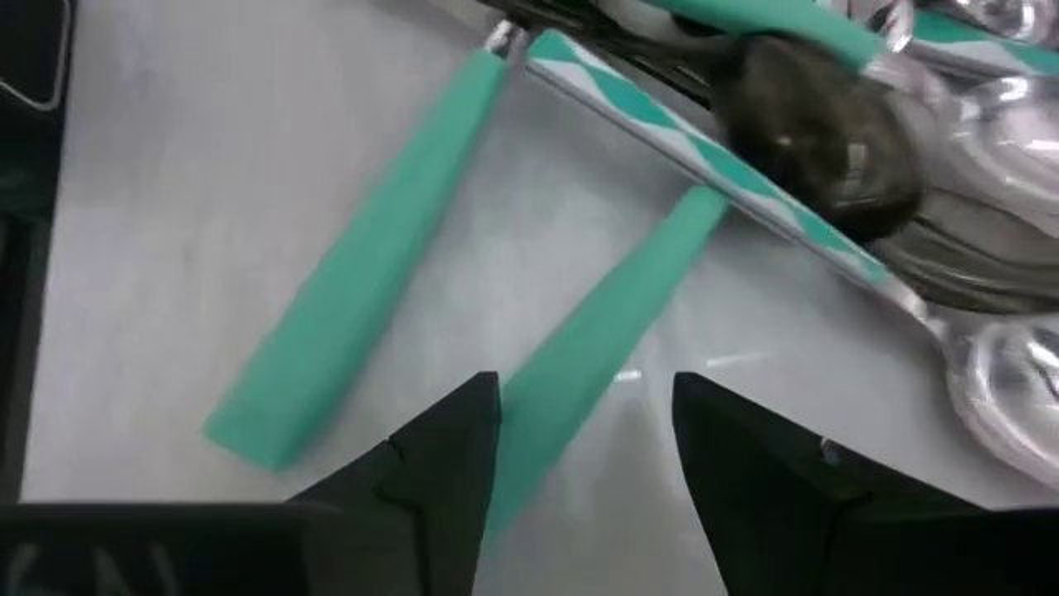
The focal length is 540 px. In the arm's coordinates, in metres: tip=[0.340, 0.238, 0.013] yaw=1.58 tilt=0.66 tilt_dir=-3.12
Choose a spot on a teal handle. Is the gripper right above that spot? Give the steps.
Teal handle: at (598, 358)
Where the gripper would land: (582, 393)
Offset right in the image ≈ 0.004 m
Offset up in the image ≈ 0.008 m
Image right, in the arm's axes = (cos(yaw), sin(yaw)) = (cos(1.58), sin(1.58)) = (-0.009, 1.000)
Image up, in the arm's axes = (-sin(yaw), cos(yaw)) = (-1.000, -0.009)
Move = offset right * image right + offset up * image up = 0.004 * (-0.009, 1.000) + 0.008 * (-1.000, -0.009) = (-0.008, 0.004) m
Target = tip + move = (0.340, 0.238) + (-0.008, 0.004) = (0.332, 0.242) m
Distance to move = sqrt((-0.008)^2 + 0.004^2) = 0.009 m
Lined up (within 0.02 m)? 0.009 < 0.02, so yes
